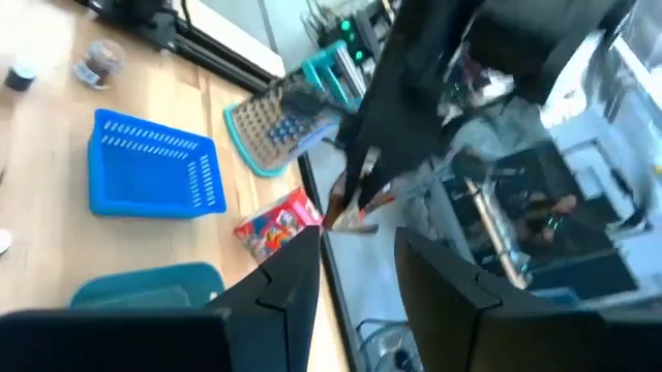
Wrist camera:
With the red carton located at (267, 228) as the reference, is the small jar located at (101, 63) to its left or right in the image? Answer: left
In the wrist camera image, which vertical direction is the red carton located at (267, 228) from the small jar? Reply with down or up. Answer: down
